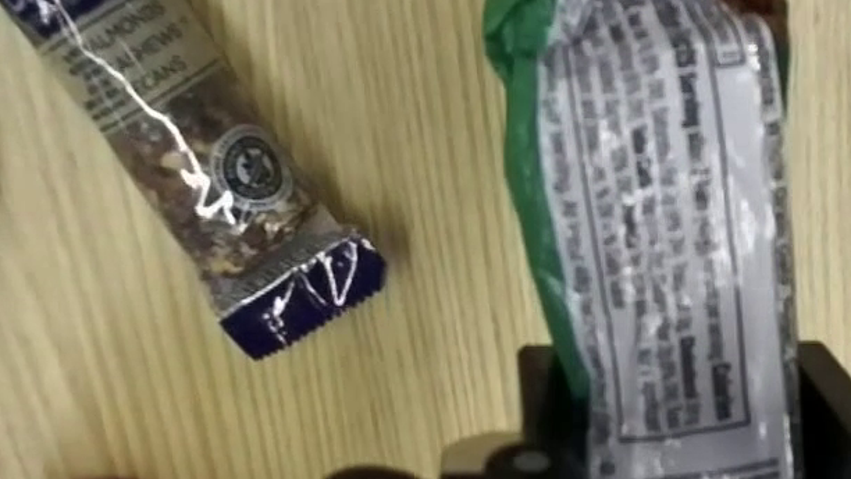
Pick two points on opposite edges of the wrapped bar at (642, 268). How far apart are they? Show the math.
True span: about 3.5 cm
Opposite edges: (532, 276), (792, 259)
Span in the image = sqrt((792 - 532)^2 + (276 - 259)^2) = 261 px
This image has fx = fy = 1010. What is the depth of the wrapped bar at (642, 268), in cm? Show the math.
Depth = focal length * true span / span in the image = 1010 * 3.5 / 261 = 13.5 cm
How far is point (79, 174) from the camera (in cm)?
25.5
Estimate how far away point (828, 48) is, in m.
0.25
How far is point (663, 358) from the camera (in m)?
0.14
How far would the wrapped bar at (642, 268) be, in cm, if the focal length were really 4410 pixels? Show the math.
Depth = focal length * true span / span in the image = 4410 * 3.5 / 261 = 59.1 cm
